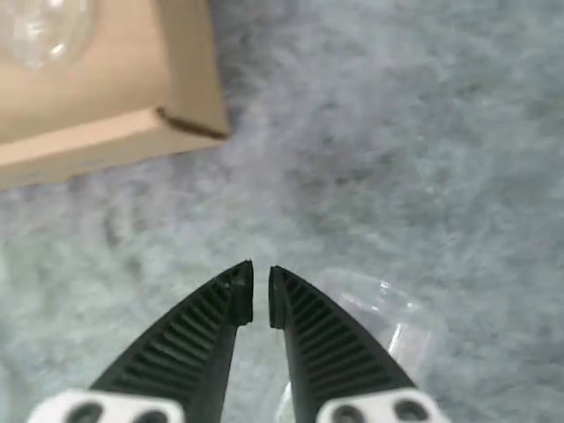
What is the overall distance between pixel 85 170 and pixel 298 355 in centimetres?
10.6

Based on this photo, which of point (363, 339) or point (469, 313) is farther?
point (469, 313)

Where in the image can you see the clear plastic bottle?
[374,309]

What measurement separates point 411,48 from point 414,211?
5.5 cm

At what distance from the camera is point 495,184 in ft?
0.441

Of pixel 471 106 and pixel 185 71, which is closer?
pixel 185 71

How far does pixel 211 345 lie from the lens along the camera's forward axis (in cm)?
9.5

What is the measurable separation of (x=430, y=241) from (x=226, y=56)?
0.098m

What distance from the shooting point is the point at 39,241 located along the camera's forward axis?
16.2 centimetres

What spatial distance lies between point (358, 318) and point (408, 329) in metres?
0.018

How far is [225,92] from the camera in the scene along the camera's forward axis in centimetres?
14.5

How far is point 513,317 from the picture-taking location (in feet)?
0.451

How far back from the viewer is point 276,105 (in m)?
0.143

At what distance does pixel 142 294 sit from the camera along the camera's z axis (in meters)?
0.157

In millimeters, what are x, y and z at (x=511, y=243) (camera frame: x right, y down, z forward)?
(75, 11, 135)

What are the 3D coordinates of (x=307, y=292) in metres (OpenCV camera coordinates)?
(0.005, 0.024, 0.118)

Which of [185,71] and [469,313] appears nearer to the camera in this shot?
[185,71]

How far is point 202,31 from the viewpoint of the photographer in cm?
13.4
